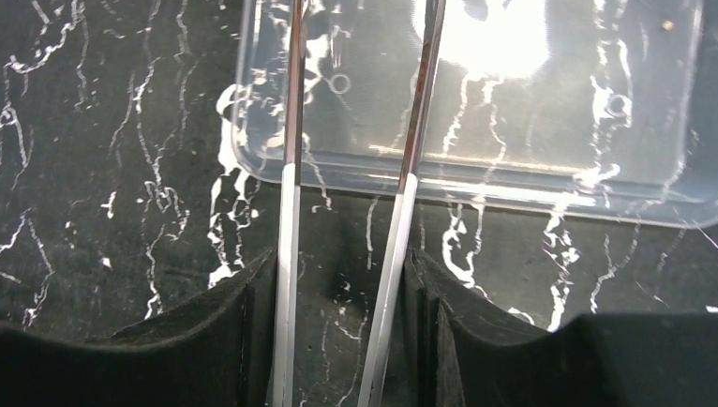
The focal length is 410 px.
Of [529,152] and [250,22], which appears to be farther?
[250,22]

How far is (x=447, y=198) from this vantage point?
0.702 feet

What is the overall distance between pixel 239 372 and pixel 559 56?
0.680 ft

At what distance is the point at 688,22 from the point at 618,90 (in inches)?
1.80

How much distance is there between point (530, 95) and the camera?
0.208m

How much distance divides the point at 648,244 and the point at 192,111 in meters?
0.254

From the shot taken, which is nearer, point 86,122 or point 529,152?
point 529,152

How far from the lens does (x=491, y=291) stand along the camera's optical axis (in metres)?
0.210

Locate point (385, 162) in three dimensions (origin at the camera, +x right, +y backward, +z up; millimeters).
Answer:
(14, -219, 22)

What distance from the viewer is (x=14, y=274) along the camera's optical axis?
253mm

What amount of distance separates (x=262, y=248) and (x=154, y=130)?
0.096 meters

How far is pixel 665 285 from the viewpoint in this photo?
0.648 feet

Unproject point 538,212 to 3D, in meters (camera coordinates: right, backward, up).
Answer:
(0.092, -0.207, -0.005)

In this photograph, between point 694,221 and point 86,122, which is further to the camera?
point 86,122

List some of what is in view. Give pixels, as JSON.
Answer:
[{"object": "clear plastic tray", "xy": [492, 183]}]

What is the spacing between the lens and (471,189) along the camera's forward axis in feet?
0.696

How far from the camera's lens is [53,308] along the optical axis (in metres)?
0.248

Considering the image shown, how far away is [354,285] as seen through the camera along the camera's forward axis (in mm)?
221
